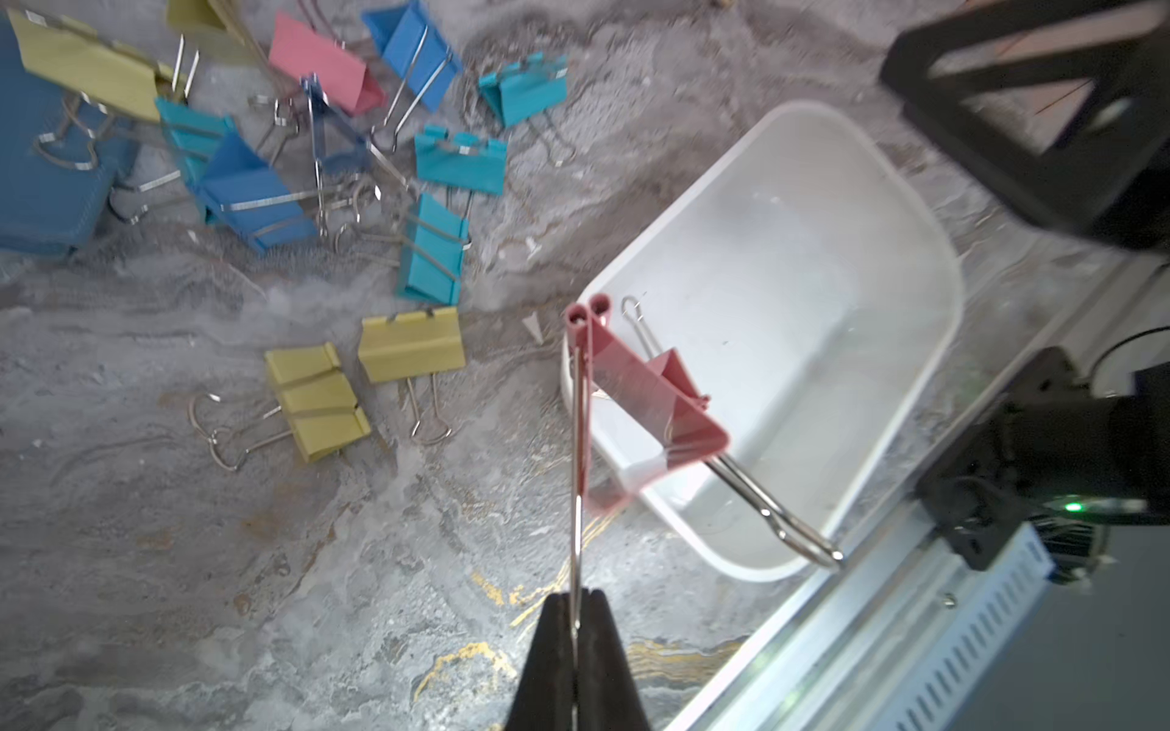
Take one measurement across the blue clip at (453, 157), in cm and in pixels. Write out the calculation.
Physical size ≈ 5.0 cm
Opposite edges: (415, 150), (505, 168)
Size in pixels = √((505 - 415)² + (168 - 150)²) = 92 px
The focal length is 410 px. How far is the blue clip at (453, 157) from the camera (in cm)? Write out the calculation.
Depth = focal length · physical size / size in pixels = 410 · 5.0 / 92 = 22.3 cm
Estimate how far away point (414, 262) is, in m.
0.21
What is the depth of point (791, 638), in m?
0.25
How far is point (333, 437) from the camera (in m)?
0.20
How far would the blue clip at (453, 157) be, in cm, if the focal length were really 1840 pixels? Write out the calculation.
Depth = focal length · physical size / size in pixels = 1840 · 5.0 / 92 = 100.0 cm
